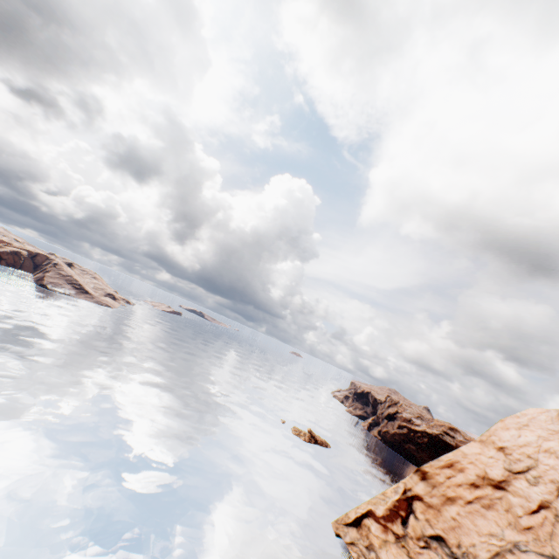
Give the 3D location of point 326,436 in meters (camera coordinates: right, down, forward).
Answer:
(12.89, 43.26, 77.12)

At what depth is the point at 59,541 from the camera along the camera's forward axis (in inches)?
876

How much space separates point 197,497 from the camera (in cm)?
3341

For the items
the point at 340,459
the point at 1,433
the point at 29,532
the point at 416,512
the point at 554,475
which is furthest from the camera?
the point at 340,459

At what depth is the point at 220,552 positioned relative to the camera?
2742 cm

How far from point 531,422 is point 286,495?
36.9 metres

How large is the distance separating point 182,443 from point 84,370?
2577 centimetres

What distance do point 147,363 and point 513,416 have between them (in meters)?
76.1

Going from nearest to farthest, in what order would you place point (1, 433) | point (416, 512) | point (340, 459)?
1. point (1, 433)
2. point (416, 512)
3. point (340, 459)

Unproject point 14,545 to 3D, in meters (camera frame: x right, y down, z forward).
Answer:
(-19.59, 19.66, 20.66)

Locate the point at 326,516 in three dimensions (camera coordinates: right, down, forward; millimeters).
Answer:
(6802, 34521, 40688)

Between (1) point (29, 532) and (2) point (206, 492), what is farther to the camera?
(2) point (206, 492)

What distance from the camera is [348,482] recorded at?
180 feet

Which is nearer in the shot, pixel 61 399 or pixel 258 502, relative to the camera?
pixel 258 502

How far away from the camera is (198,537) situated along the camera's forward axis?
28047mm

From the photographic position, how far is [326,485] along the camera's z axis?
164 feet

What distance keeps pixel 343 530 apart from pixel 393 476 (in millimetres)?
39527

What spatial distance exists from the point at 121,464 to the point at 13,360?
29350 mm

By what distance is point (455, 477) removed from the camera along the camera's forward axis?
4022 centimetres

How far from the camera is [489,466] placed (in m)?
38.8

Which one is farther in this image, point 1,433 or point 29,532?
point 1,433

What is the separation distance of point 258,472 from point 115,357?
44.3 meters

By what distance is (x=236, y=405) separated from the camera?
70250mm
